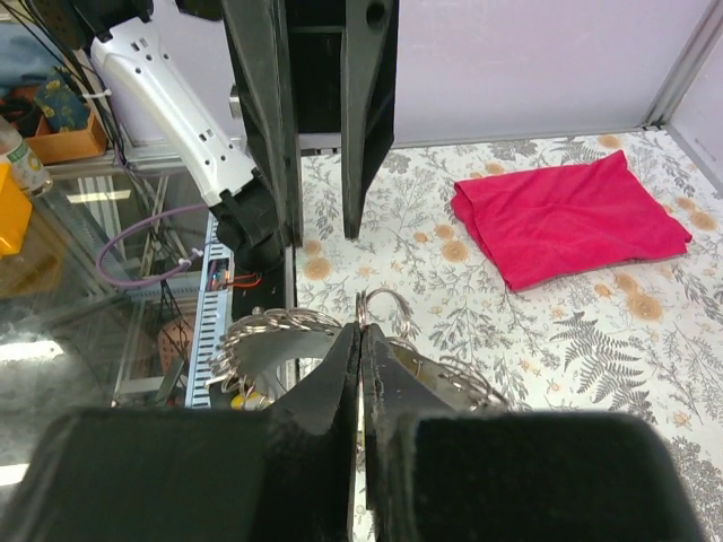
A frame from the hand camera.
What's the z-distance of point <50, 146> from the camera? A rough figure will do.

74 centimetres

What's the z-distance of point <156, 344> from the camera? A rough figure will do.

56 centimetres

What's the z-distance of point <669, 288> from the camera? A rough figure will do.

61 centimetres

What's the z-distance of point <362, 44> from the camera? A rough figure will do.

16 centimetres

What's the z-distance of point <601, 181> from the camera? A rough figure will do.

72 centimetres

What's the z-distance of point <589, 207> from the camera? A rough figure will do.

68 centimetres

